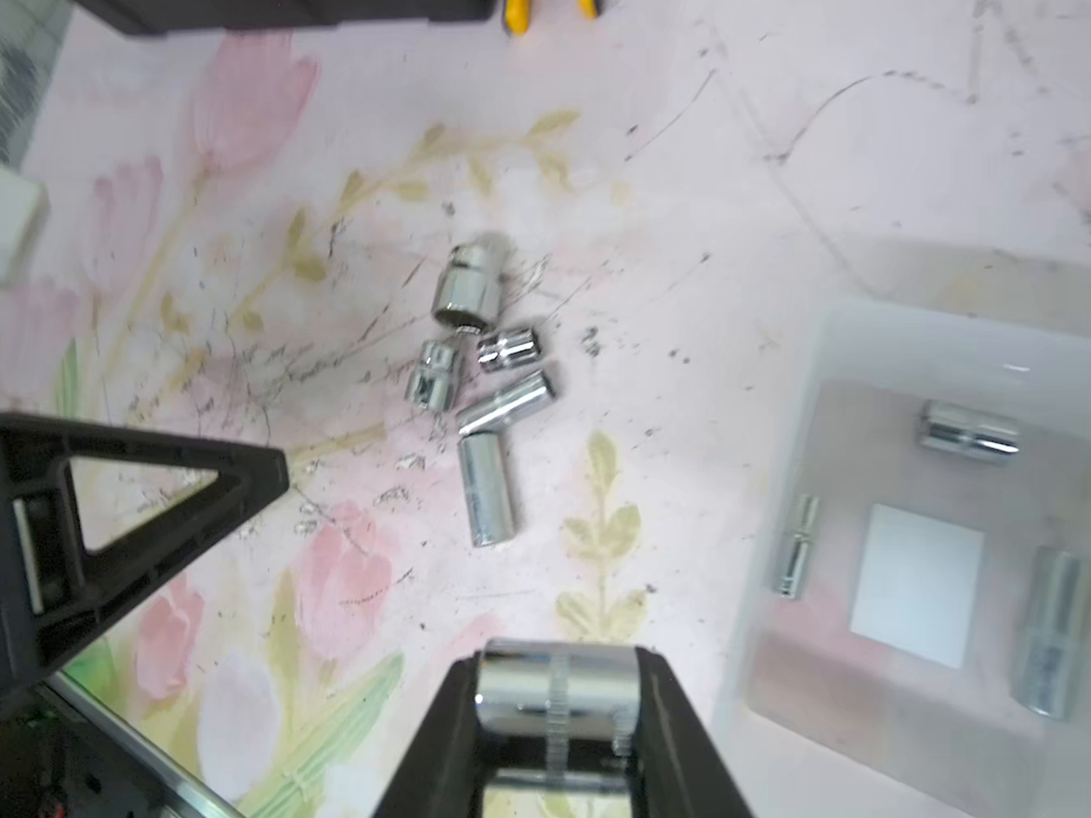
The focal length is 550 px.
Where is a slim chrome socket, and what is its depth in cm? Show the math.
Pixel: (528, 394)
Endpoints: (459, 432), (549, 383)
Span in the image = √((549 − 459)² + (432 − 383)²) = 102 px
Real span ≈ 4.9 cm
Distance from the camera = focal length × real span / span in the image = 550 × 4.9 / 102 = 26.4 cm
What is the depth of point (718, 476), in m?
0.23
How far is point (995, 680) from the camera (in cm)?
18.8
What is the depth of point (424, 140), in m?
0.32
